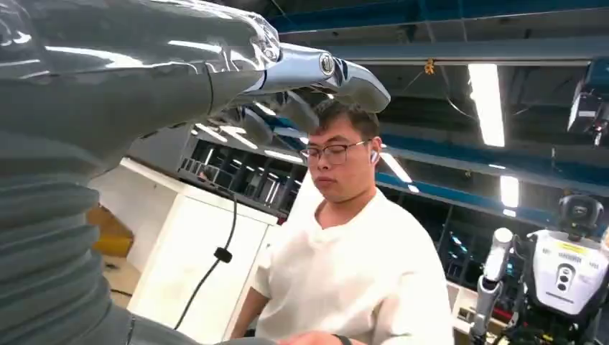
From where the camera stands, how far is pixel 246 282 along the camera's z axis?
0.562 meters

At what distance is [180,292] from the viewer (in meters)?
0.475

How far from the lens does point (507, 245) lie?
165.6 centimetres

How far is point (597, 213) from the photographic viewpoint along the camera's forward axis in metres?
1.521

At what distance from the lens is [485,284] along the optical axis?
163.2cm

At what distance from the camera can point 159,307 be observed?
0.455 m

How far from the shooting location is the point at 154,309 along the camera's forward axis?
17.72 inches
